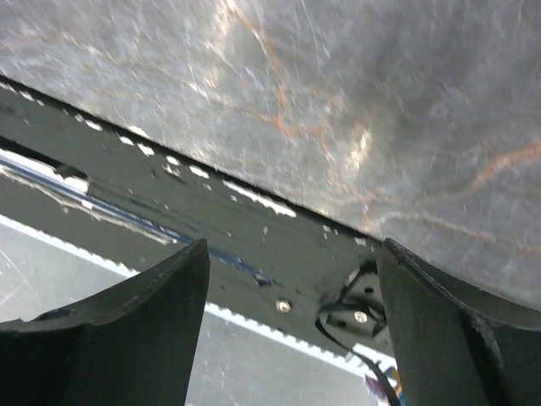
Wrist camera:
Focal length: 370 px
* **proximity winner pixel (145, 232) vs pixel (116, 58):** pixel (116, 58)
* **proximity winner pixel (155, 386) vs pixel (494, 193):** pixel (155, 386)
* **measured depth of pixel (282, 93):** 17.6 cm
* **pixel (494, 193) ↔ pixel (155, 386) distance:** 17.0 cm
* **d(pixel (145, 232), pixel (116, 58)):** 11.5 cm
